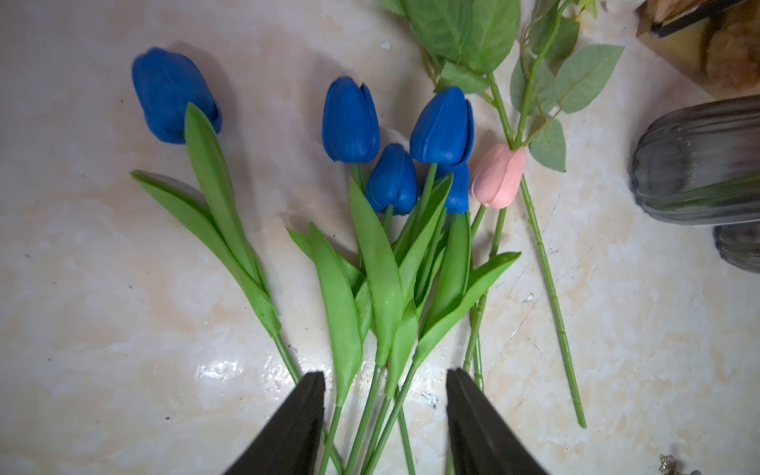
Q: Seen from my wrist camera, is the tulips above or below my line, and how far? Tell me briefly.
A: Target offset 7.4 cm up.
Q: Along the approach direction, how far is the tulips past the fingertips? Tell me briefly.
A: The tulips: 9.9 cm.
Q: By how much, and which way, is the tulips off to the side of the gripper? Tell me briefly.
A: Best guess: 1.9 cm left.
